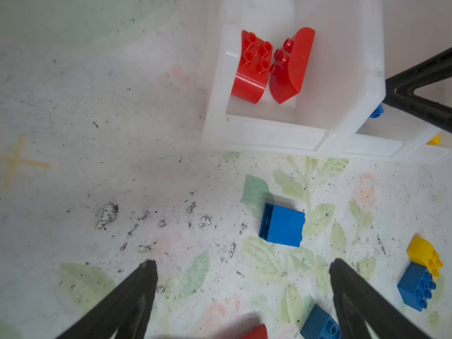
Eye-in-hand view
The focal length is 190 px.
measured depth of the blue brick at pixel [282, 224]: 17 centimetres
side shift to align with the blue brick at pixel [282, 224]: right by 3 centimetres
the red lego at pixel [252, 73] along-axis distance ahead of gripper: 12 centimetres
